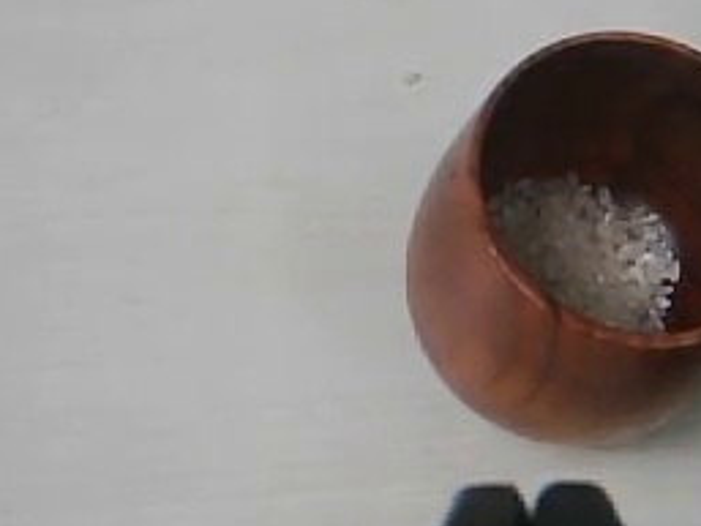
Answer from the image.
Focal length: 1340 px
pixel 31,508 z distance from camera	29.0 centimetres.
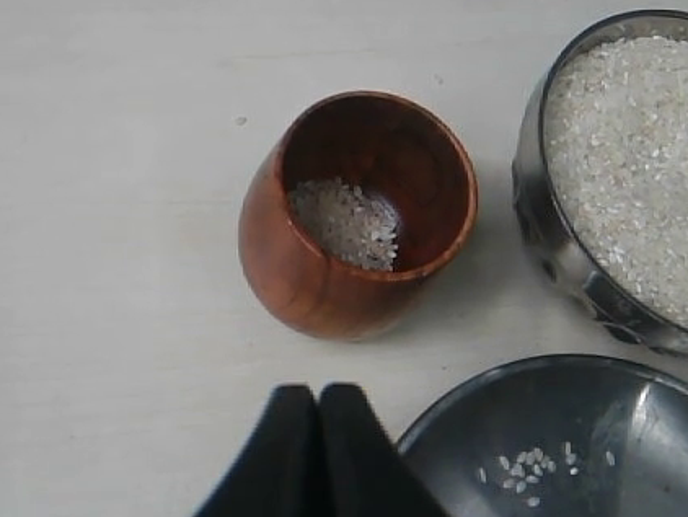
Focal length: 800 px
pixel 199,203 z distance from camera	31.4 centimetres.
